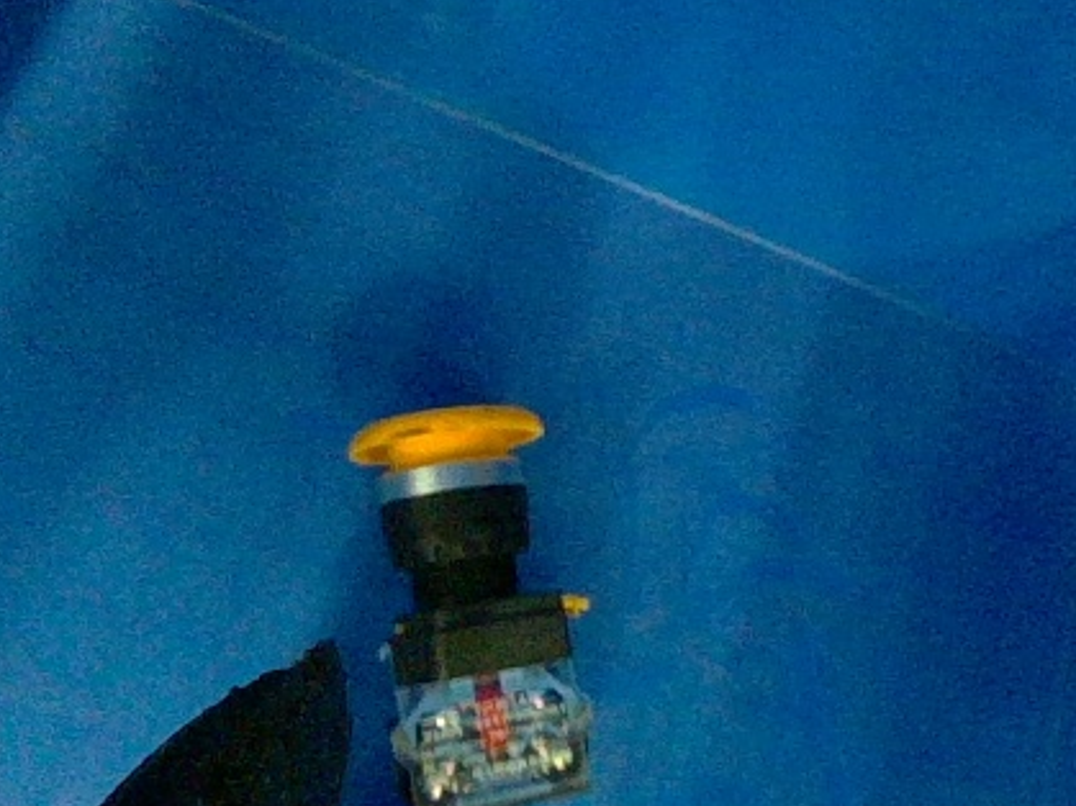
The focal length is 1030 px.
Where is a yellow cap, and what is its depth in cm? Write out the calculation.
Pixel: (460, 432)
Endpoints: (349, 447), (543, 426)
Size in pixels = sqrt((543 - 349)**2 + (447 - 426)**2) = 195 px
True size ~ 3.8 cm
Depth = focal length * true size / size in pixels = 1030 * 3.8 / 195 = 20.1 cm
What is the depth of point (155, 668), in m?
0.19
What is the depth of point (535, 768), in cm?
19.2
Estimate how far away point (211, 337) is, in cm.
21.6
